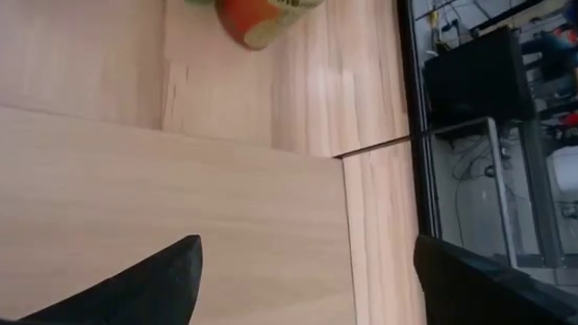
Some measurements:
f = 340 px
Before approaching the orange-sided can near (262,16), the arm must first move 2.7 cm left and 9.5 cm up.
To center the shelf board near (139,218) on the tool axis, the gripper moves 9.8 cm left and 3.3 cm down.
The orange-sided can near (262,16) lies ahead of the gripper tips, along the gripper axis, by 23.6 cm.
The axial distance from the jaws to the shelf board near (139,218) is 9.2 cm.
